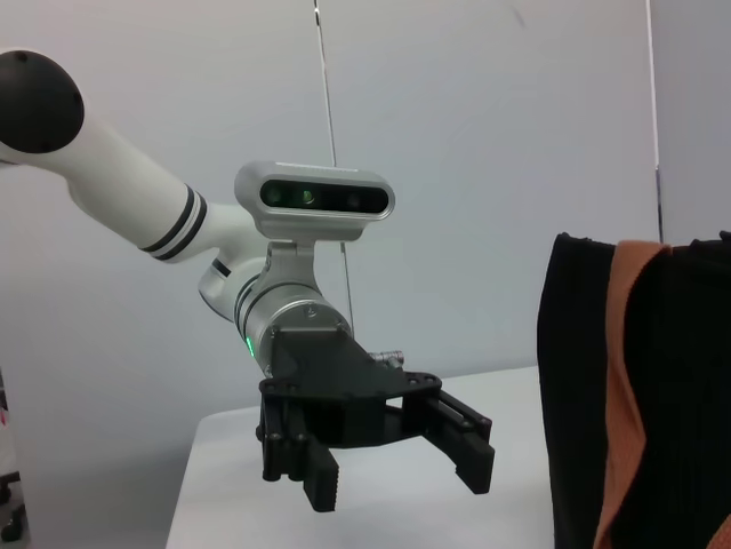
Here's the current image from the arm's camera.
Looking through the camera, the bag at x=577, y=390 is about 26.5 centimetres away.
Straight-line distance, the spot at x=186, y=392 to the bag at x=577, y=390: 62.2 centimetres.
Seen from the camera, the spot at x=167, y=145 lies at a depth of 77.6 centimetres.
The vector from the spot at x=596, y=278 to the spot at x=181, y=382 has a length of 63.6 centimetres.
From the camera's viewpoint, the farther of the spot at x=181, y=382 and the spot at x=617, y=309 is the spot at x=181, y=382.
The distance from the camera to the spot at x=286, y=50 minus the distance to the spot at x=596, y=278 comes out to 52.2 centimetres.
